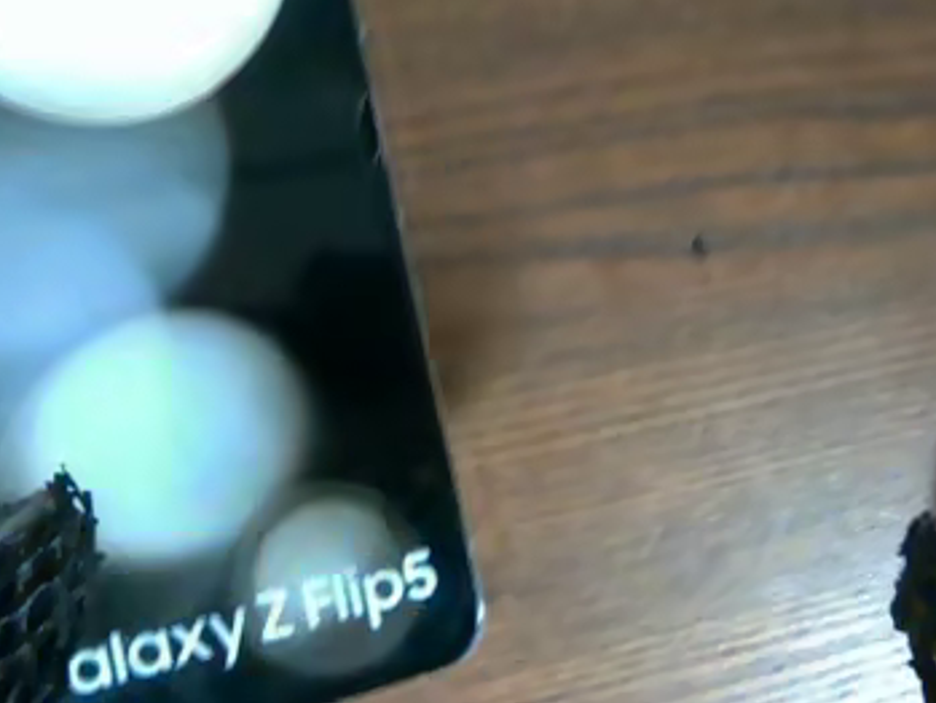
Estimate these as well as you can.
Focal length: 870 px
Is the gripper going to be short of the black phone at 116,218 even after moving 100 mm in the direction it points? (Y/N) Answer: N.
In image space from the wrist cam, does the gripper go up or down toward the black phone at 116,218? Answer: Up.
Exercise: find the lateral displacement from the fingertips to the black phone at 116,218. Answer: Left: 58 mm.
